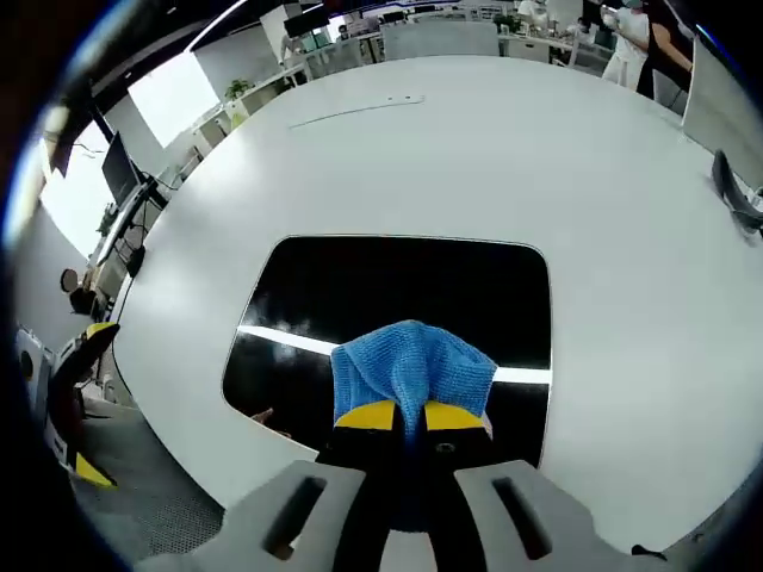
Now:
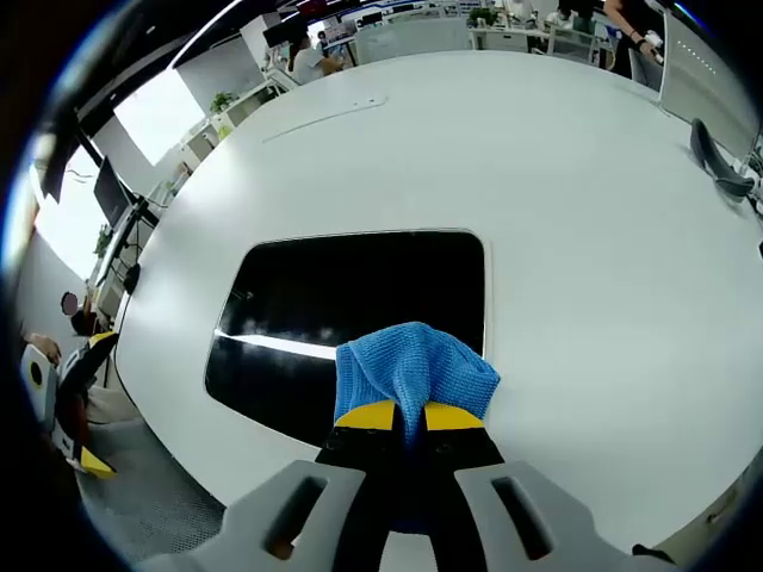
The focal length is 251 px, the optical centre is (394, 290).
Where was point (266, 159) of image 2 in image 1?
[288, 148]
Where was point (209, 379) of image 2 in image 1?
[228, 382]
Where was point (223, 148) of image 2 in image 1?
[237, 135]
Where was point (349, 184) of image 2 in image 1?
[389, 181]
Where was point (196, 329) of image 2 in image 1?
[208, 325]
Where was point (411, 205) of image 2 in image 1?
[460, 211]
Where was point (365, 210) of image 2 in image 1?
[410, 211]
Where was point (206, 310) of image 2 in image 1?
[221, 305]
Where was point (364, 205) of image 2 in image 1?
[408, 206]
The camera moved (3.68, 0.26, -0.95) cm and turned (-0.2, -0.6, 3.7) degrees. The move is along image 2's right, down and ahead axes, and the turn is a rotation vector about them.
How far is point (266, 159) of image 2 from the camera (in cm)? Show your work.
In image 1: (288, 148)
Lens distortion: too large to triangulate
Depth by eye ≈ 36.2 cm
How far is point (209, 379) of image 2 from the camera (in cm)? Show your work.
In image 1: (228, 382)
Lens distortion: too large to triangulate
Depth by eye ≈ 17.1 cm
